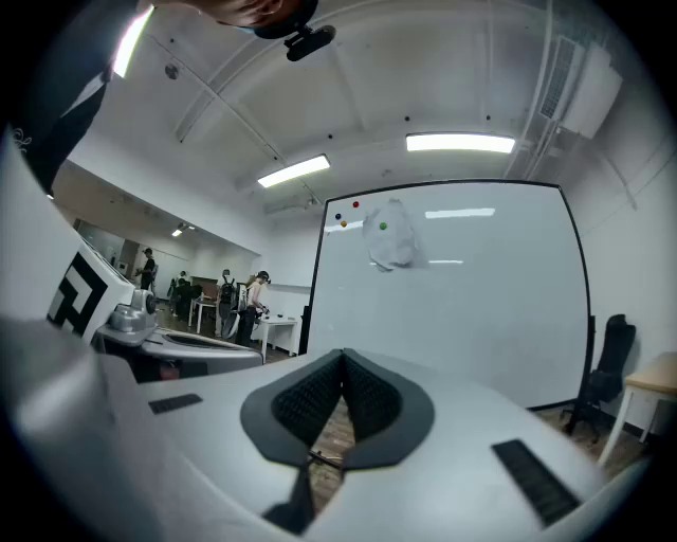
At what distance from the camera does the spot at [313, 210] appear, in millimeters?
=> About 3299 millimeters.
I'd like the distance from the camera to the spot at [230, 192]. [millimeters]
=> About 2742 millimeters.
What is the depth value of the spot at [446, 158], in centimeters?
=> About 178.6 centimeters.
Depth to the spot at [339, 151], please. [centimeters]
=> About 203.9 centimeters.
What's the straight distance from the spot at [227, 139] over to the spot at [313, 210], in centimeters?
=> About 208.2 centimeters.
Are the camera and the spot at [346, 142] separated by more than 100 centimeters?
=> Yes.
